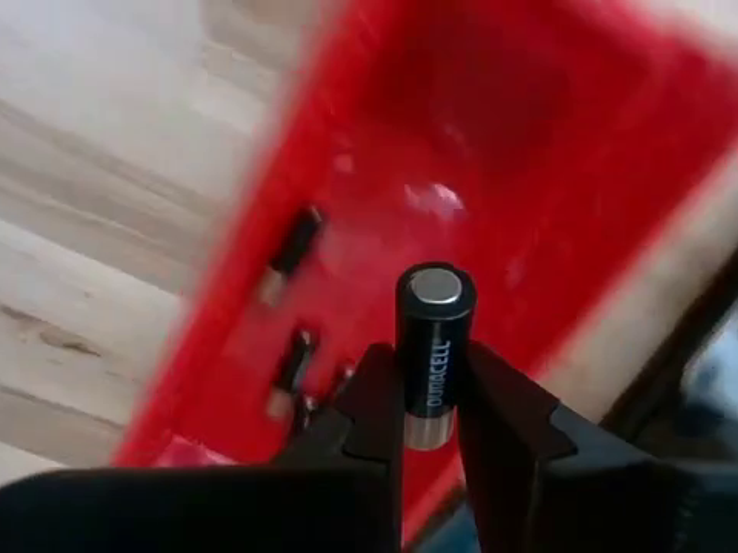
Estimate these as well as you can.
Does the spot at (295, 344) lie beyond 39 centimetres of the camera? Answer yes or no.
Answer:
no
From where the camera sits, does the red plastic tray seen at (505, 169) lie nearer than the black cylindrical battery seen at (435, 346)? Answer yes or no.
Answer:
no
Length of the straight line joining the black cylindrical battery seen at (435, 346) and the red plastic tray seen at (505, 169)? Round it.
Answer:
15 centimetres
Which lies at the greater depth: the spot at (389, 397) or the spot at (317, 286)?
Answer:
the spot at (317, 286)
